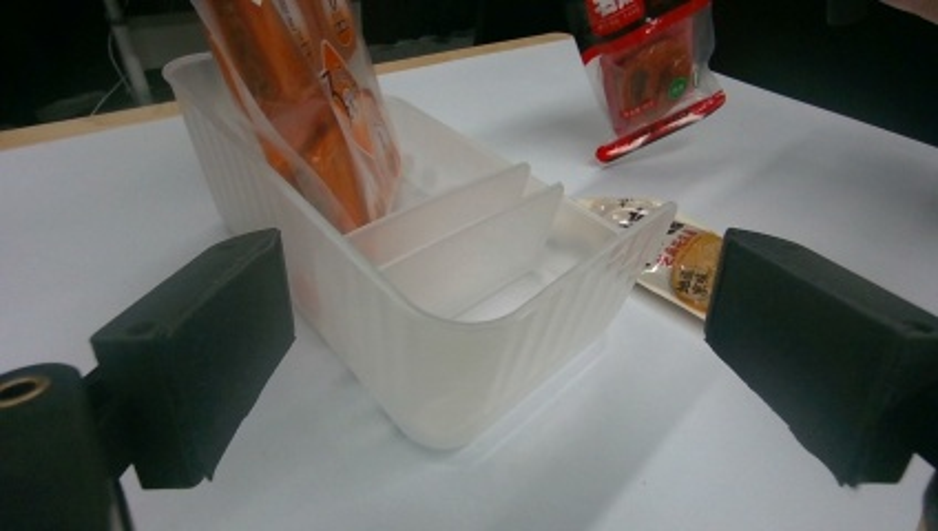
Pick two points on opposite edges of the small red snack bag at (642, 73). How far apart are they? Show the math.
True size: about 8.9 cm
Edge pixels: (592, 81), (706, 63)
Size in pixels = sqrt((706 - 592)^2 + (81 - 63)^2) = 115 px
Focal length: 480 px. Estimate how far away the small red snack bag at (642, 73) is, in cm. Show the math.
Distance = focal length * true size / size in pixels = 480 * 8.9 / 115 = 37.1 cm
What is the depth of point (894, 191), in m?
0.424
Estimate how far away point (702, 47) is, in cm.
36.0
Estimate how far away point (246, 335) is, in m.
0.078
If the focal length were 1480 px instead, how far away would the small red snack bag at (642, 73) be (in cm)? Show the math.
Distance = focal length * true size / size in pixels = 1480 * 8.9 / 115 = 114.5 cm
